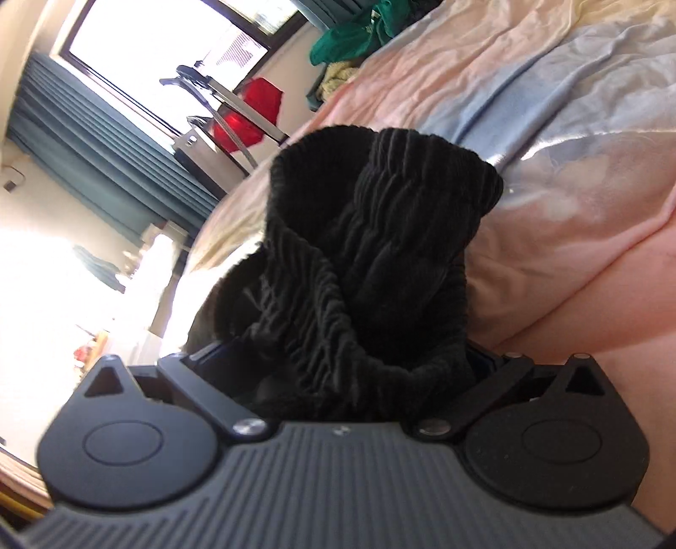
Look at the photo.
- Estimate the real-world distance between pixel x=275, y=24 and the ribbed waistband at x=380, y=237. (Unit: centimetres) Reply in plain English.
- The Euclidean distance from pixel x=275, y=24 to the ribbed waistband at x=380, y=237 measures 198.2cm.
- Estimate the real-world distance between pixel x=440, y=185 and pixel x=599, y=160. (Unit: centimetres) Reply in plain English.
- The Euclidean distance from pixel x=440, y=185 to pixel x=599, y=160 measures 14.9cm.
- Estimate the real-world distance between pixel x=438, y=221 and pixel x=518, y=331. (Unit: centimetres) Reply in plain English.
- The Euclidean distance from pixel x=438, y=221 to pixel x=518, y=331 measures 9.4cm.
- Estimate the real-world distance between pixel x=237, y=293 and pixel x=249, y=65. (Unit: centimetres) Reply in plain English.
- The Euclidean distance from pixel x=237, y=293 to pixel x=249, y=65 measures 201.7cm.
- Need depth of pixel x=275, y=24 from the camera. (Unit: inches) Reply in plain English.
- In this image, the depth of pixel x=275, y=24 is roughly 56.5in.
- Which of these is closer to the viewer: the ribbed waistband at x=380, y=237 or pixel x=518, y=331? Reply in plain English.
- Of the ribbed waistband at x=380, y=237 and pixel x=518, y=331, the lower depth value goes to the ribbed waistband at x=380, y=237.
